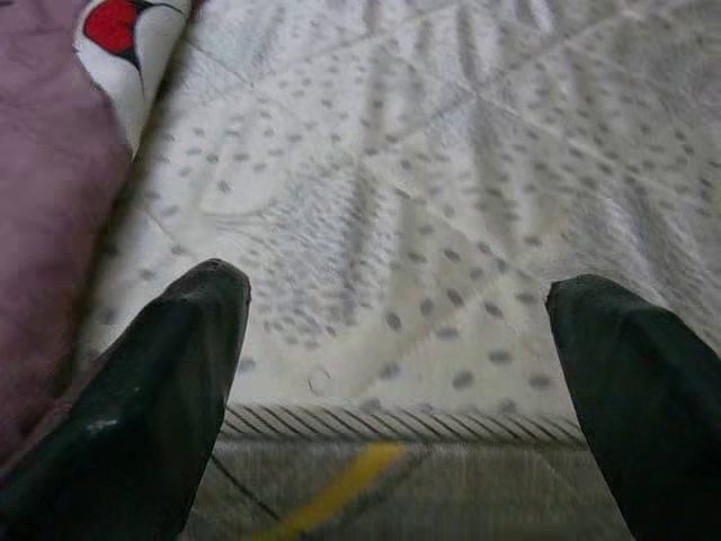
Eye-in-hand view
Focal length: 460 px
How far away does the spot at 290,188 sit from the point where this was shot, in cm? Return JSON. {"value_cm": 23}
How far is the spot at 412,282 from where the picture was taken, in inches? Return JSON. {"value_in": 8}
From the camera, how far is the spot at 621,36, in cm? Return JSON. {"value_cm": 34}
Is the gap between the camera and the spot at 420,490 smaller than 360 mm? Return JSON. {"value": true}
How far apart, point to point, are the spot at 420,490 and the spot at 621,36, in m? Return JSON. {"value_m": 0.36}
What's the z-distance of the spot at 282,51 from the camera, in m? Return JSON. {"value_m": 0.31}
